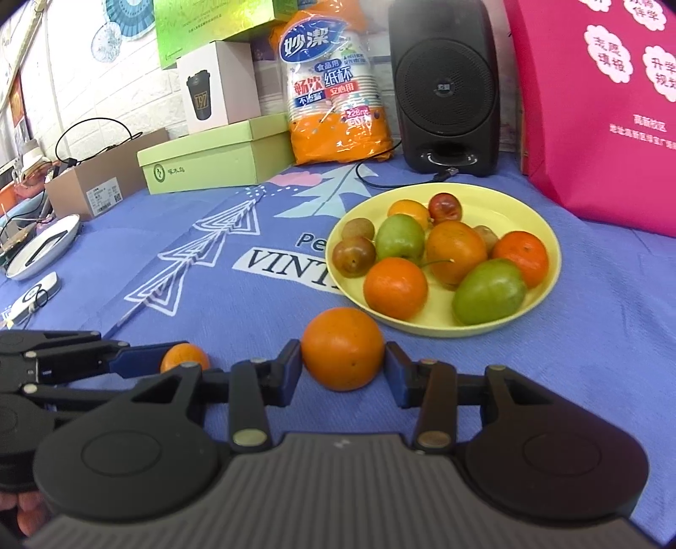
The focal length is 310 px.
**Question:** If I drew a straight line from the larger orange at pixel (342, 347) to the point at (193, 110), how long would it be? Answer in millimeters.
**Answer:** approximately 502 mm

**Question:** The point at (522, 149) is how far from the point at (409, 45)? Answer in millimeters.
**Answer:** approximately 184 mm

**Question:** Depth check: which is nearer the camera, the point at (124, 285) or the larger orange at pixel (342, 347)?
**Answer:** the larger orange at pixel (342, 347)

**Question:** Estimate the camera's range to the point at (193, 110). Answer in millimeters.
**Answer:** approximately 438 mm

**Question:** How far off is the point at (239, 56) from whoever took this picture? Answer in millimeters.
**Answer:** approximately 418 mm

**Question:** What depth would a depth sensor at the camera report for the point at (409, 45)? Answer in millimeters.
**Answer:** approximately 288 mm

